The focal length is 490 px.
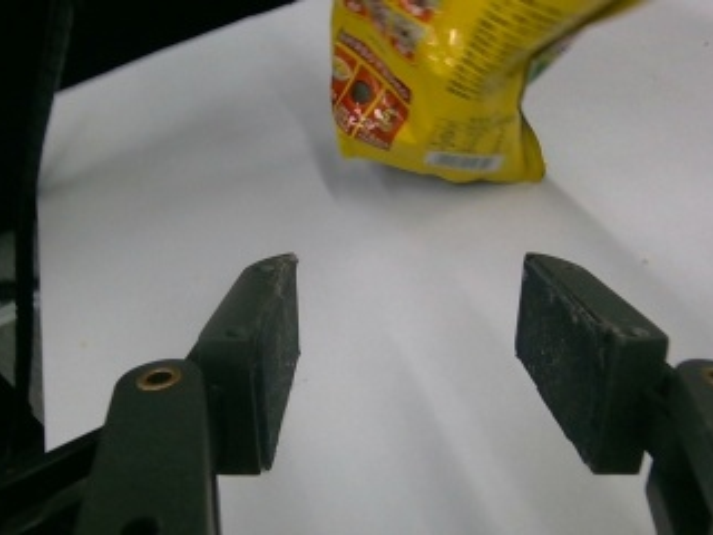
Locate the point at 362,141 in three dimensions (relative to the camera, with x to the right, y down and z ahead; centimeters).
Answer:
(0.3, -5.5, 21.3)

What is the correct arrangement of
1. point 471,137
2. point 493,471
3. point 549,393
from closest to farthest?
point 549,393 < point 493,471 < point 471,137

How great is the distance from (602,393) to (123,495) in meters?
0.06

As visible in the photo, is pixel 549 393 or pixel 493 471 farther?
pixel 493 471

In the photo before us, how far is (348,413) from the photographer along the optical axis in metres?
0.18

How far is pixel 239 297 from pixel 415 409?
108mm

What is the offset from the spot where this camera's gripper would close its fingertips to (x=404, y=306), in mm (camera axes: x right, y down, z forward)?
(8, 10, 90)

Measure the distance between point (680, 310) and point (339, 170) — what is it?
17.0cm

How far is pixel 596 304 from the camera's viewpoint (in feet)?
0.26

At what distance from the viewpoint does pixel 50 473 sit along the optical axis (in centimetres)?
6.4

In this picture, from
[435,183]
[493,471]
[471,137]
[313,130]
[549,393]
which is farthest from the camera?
[313,130]

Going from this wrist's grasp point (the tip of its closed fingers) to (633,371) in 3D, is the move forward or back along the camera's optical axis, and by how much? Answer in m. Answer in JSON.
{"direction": "back", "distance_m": 0.043}

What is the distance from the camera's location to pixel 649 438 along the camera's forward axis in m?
0.07

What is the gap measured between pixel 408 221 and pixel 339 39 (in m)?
0.09

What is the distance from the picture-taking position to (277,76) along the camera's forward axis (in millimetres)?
333

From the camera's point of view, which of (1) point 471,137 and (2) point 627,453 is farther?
(1) point 471,137

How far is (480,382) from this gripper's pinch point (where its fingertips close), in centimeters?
8.0

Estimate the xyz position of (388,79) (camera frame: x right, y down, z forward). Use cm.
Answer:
(1.3, -7.4, 18.9)

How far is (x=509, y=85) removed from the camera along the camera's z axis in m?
0.18

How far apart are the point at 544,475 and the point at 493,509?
0.77 inches

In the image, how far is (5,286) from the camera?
119.8 cm

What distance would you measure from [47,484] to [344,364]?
0.437 feet

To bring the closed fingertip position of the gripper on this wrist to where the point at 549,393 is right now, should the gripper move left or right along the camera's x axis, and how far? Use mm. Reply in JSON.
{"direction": "right", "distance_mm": 23}

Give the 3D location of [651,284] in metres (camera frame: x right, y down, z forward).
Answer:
(0.115, 0.006, 0.184)

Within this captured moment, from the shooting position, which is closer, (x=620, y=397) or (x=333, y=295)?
(x=620, y=397)

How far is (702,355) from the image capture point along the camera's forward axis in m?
0.16

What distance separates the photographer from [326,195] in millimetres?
253
